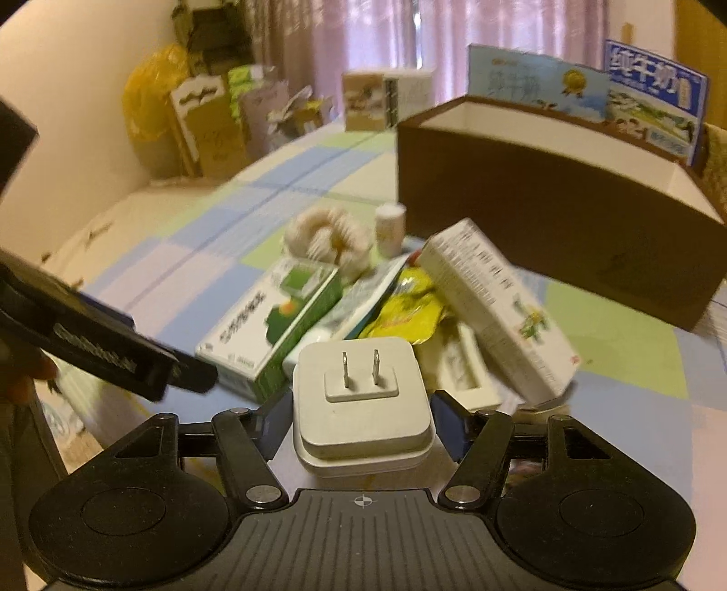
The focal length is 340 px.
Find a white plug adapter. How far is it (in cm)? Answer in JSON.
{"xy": [359, 394], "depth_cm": 11.7}
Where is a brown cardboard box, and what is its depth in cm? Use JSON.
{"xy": [218, 136], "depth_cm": 110.7}
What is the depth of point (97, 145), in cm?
107.3
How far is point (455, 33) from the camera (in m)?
1.087
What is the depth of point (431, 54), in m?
1.197
